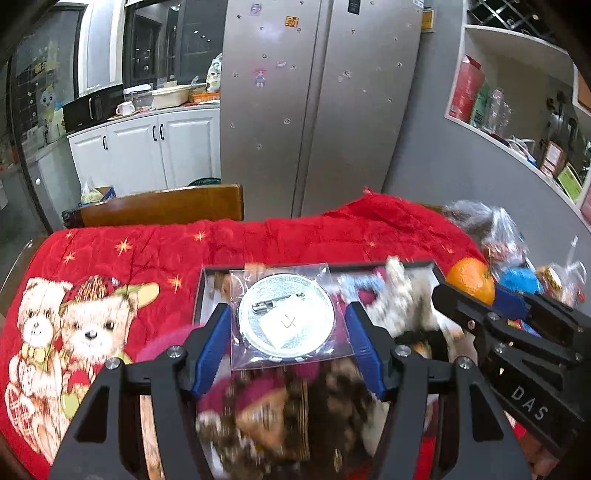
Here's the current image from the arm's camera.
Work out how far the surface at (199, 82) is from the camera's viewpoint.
From the lens, the surface at (199, 82) is about 129.1 centimeters away.
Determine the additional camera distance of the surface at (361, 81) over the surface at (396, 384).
The surface at (361, 81) sits deeper in the scene than the surface at (396, 384), by 73.1 centimeters.
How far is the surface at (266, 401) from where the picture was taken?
Relative to the camera, the surface at (266, 401) sits at a depth of 12.9 centimeters.
